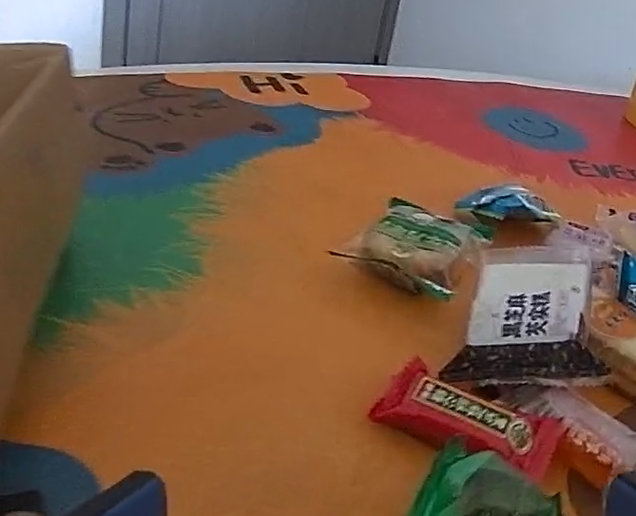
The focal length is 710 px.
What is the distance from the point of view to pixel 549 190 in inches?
18.61

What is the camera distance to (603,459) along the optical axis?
241 millimetres

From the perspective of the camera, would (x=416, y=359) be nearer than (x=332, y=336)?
Yes

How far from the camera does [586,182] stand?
19.47 inches

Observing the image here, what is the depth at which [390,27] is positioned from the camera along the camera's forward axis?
209.0cm

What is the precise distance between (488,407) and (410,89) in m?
0.400

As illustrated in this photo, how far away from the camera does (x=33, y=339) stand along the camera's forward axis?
28.5cm

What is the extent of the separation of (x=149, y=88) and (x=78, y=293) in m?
0.263

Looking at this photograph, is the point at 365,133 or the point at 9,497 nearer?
the point at 9,497

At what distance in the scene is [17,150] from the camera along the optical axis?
0.775 feet

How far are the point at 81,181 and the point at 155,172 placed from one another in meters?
0.095

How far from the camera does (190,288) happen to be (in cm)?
32.9

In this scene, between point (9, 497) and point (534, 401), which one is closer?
point (9, 497)

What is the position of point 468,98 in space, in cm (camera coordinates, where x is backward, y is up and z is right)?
(-60.7, 14.2, 13.0)

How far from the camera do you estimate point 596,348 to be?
0.299 m

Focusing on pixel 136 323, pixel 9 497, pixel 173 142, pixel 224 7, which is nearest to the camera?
pixel 9 497

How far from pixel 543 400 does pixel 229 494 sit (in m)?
0.128

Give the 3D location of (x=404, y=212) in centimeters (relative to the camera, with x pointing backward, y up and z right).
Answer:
(-37.4, 2.4, 4.6)

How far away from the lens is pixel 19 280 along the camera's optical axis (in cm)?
24.1

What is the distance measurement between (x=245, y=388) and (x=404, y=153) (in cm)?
25.7

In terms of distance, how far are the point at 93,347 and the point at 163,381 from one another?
0.036m

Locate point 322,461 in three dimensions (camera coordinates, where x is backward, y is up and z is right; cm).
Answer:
(-25.2, -7.4, 0.1)

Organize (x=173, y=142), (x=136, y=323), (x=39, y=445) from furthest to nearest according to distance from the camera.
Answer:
(x=173, y=142) → (x=136, y=323) → (x=39, y=445)
